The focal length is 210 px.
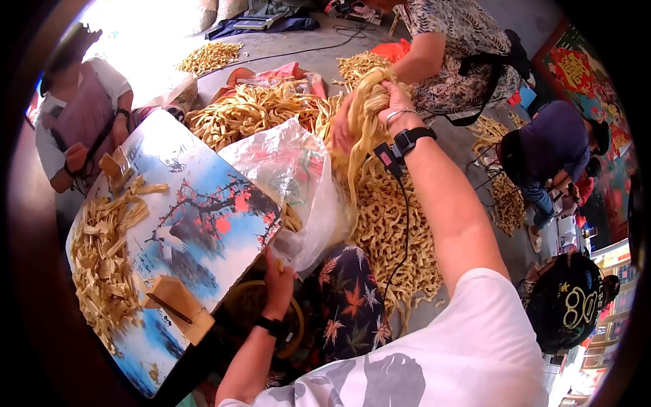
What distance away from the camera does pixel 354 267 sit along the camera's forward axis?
1.568 ft

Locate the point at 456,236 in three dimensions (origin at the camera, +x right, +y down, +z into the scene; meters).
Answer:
(0.171, 0.019, 0.232)

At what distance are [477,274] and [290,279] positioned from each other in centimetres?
36.1

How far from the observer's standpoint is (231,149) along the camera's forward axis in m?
0.556

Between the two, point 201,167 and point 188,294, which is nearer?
point 188,294

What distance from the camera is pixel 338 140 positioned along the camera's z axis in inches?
20.30

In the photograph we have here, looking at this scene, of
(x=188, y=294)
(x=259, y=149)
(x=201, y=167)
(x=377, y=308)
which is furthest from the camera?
(x=259, y=149)

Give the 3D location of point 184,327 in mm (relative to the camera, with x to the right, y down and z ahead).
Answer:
(-252, 189, 276)

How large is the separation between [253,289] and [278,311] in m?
0.293

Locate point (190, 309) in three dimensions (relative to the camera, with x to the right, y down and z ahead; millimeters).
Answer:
(-237, 155, 290)

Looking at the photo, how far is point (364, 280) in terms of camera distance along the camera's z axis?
0.468m

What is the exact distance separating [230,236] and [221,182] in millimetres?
114

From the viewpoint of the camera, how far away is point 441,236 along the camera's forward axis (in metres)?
0.261

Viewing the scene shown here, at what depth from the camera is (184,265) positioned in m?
0.324

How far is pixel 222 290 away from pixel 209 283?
3.0 centimetres

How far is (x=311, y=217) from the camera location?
492 millimetres

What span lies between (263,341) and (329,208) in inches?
13.64

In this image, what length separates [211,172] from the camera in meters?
0.383

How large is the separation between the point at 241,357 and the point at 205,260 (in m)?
0.193

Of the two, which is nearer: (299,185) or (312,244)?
(312,244)

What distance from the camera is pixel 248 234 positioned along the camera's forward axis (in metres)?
0.361

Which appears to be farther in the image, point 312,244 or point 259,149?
point 259,149

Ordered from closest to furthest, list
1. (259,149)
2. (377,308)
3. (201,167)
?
(201,167) → (377,308) → (259,149)
